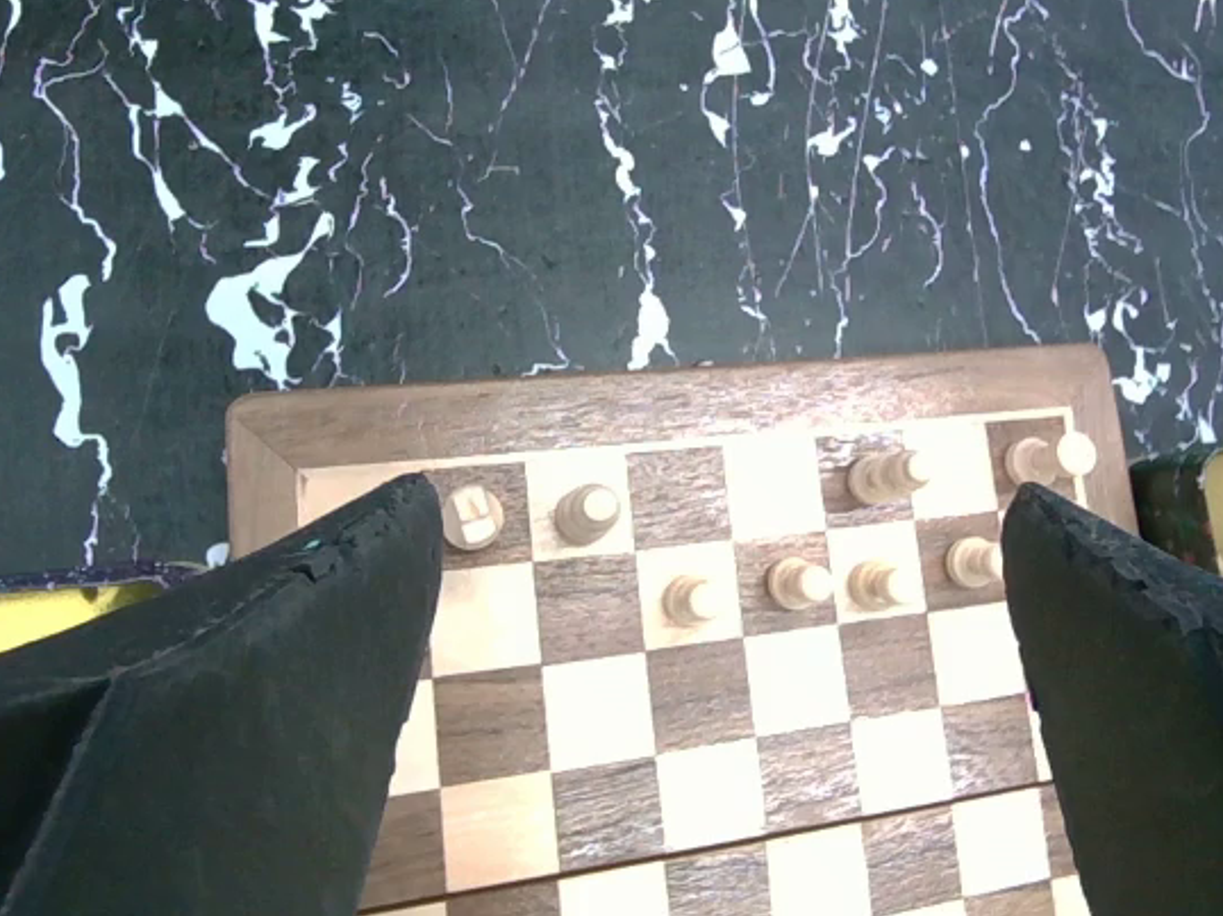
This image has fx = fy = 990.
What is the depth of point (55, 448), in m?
0.29
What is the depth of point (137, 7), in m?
0.31
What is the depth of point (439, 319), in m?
0.32
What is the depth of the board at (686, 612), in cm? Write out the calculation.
Actual size ≈ 14.2 cm
Edges: (673, 374), (701, 851)
Size in the image = sqrt((701 - 673)^2 + (851 - 374)^2) = 478 px
Depth = focal length * actual size / size in the image = 990 * 14.2 / 478 = 29.4 cm
